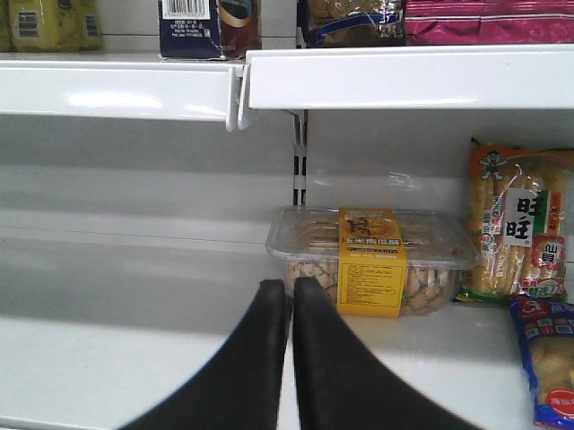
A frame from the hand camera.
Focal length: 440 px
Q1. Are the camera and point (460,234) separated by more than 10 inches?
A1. yes

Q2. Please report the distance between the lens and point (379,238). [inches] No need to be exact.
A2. approx. 20 inches

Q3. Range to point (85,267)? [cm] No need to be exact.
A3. approx. 65 centimetres

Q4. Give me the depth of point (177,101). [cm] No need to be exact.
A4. approx. 25 centimetres

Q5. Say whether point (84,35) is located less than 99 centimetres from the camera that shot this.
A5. yes

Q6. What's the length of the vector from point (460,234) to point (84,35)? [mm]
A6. approx. 525 millimetres

